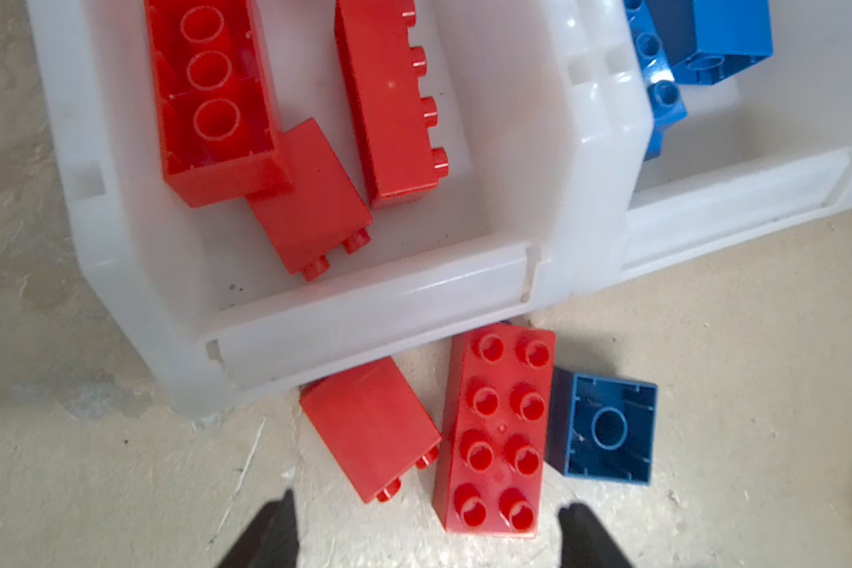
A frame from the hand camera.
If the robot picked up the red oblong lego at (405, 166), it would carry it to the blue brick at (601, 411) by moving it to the right in the frame.
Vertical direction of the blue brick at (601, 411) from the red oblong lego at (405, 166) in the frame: down
